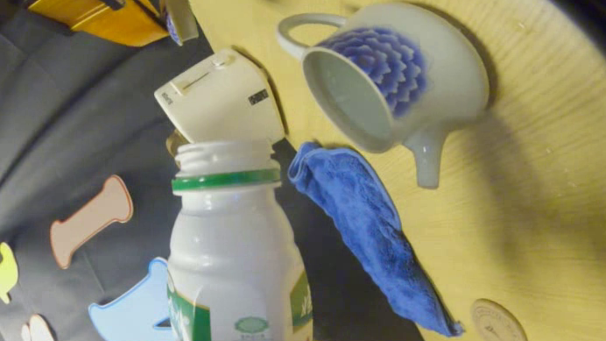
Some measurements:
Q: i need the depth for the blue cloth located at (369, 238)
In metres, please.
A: 0.375 metres
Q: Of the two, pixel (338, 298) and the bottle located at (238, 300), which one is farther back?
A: pixel (338, 298)
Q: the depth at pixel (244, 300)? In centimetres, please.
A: 8.3 centimetres
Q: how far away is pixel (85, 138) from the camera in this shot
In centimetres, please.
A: 63.2 centimetres
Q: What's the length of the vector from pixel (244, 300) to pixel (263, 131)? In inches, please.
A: 17.5 inches
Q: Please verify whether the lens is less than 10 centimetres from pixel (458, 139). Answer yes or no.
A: no
